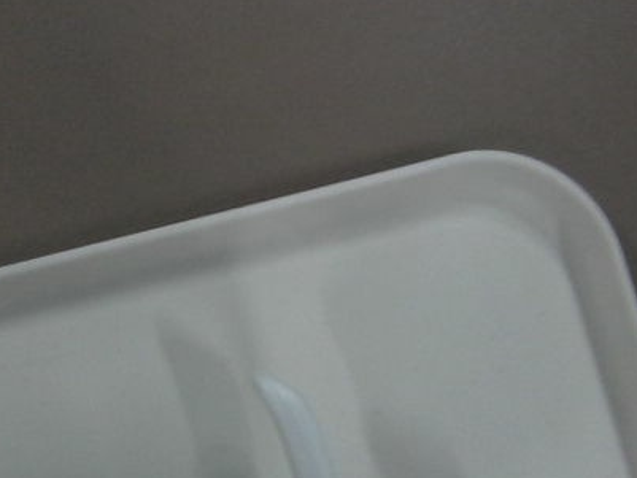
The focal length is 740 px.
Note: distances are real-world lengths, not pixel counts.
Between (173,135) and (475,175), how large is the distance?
0.08 meters

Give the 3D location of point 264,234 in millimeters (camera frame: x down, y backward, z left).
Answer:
(-1, -191, 14)

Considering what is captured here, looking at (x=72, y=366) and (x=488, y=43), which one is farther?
(x=488, y=43)

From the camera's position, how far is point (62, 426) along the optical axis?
0.18 meters

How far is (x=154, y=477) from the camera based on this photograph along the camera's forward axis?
180mm

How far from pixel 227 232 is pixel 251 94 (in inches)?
1.58

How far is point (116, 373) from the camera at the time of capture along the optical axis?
0.603 feet

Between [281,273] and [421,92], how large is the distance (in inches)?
2.52

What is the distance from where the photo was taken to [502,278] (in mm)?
196

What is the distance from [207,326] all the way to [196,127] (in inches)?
2.11

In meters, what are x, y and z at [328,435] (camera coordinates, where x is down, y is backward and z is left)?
(0.049, -0.185, -0.002)

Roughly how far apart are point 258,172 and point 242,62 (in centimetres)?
3.1

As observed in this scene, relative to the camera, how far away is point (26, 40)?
0.20 metres

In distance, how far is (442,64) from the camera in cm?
20.8

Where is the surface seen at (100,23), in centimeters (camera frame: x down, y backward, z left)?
(-5.9, -20.1, 6.0)

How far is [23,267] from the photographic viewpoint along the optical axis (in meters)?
0.18

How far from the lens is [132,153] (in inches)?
7.71

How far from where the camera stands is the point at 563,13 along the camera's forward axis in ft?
0.70

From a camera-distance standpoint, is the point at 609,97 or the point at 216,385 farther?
the point at 609,97

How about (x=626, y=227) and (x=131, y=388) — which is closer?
(x=131, y=388)

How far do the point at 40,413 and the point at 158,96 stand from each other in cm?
8.8
